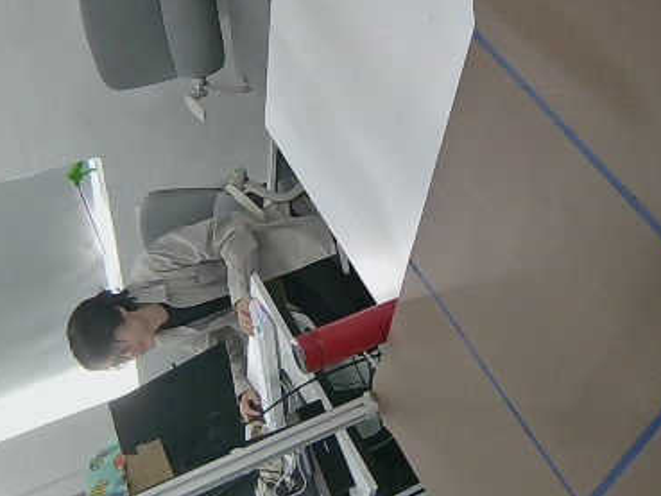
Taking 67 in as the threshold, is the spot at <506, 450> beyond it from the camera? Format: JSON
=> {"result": false}
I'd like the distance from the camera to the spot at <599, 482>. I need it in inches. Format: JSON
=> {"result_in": 36.3}
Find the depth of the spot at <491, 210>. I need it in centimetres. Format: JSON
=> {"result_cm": 94.2}
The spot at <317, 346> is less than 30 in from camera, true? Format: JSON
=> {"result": false}
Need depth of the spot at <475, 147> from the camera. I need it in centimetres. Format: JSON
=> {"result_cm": 93.2}
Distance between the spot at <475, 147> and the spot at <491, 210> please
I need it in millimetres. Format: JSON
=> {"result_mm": 75}
